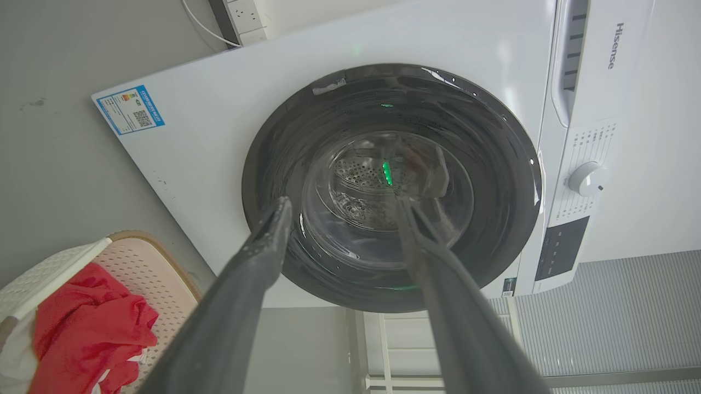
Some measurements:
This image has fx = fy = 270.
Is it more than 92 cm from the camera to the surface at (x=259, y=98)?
no
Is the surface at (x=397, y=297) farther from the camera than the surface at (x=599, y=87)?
yes
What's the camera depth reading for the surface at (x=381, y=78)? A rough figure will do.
35 cm
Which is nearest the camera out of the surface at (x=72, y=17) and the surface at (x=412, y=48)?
the surface at (x=412, y=48)
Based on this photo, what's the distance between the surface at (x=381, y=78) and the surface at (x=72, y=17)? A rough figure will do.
58 cm
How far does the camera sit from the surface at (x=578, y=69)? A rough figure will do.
36 cm
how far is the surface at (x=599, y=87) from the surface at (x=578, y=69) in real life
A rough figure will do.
5 cm
